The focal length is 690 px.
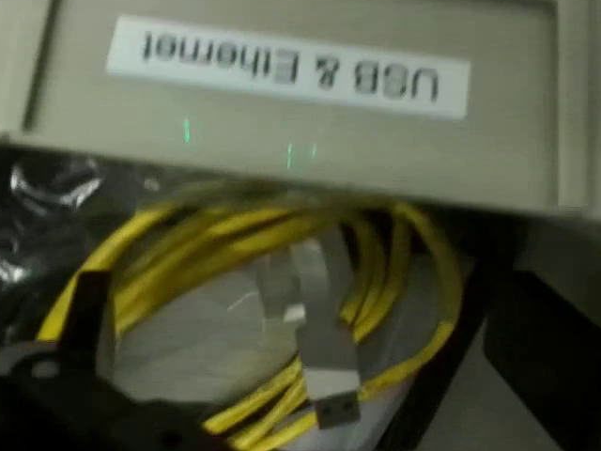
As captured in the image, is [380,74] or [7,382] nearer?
[7,382]

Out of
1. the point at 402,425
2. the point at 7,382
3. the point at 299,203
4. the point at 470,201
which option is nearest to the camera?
the point at 7,382

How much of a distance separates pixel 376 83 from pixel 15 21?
70 mm

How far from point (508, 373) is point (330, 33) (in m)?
0.084

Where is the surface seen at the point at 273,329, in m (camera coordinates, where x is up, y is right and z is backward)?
(-0.035, -0.009, -0.229)

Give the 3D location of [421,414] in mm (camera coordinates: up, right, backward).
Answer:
(-68, 42, -253)

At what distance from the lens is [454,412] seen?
25.0 centimetres

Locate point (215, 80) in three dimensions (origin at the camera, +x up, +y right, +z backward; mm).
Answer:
(27, -16, -129)

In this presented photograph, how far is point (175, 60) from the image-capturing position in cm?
13.0

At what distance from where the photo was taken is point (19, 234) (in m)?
0.201

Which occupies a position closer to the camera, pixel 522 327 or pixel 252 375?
pixel 522 327

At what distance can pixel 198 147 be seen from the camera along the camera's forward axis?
0.411ft

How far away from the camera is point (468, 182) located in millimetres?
131

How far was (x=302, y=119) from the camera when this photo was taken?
0.129m

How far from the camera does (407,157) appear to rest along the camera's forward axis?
130mm

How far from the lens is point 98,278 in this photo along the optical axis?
0.144m

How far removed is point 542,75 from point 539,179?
2.1 cm

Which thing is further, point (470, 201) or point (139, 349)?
point (139, 349)

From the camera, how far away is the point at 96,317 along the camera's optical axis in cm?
12.8

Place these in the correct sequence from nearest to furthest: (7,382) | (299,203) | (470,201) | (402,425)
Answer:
(7,382) < (470,201) < (299,203) < (402,425)

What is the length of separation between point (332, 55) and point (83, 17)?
4.8 cm

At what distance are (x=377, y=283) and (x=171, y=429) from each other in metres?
0.140
